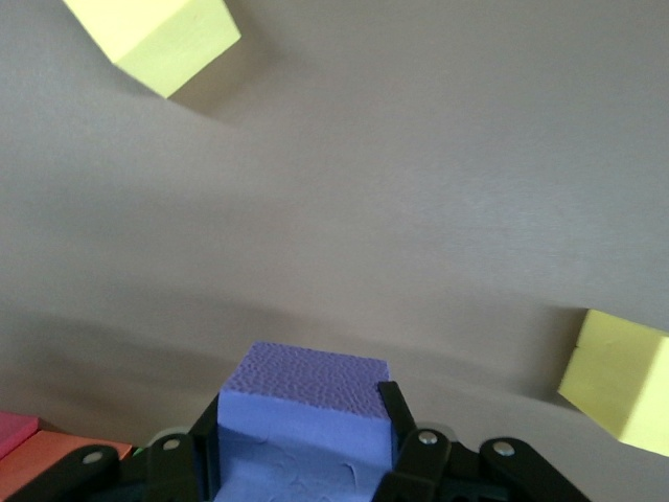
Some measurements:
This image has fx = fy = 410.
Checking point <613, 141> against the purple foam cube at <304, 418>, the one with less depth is the purple foam cube at <304, 418>.
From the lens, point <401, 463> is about 102 mm away.
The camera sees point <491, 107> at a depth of 256 mm.
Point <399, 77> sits 253 mm from the camera.
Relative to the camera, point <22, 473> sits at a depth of 230 mm.
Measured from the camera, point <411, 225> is 262 mm away.
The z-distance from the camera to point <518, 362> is 271 mm.
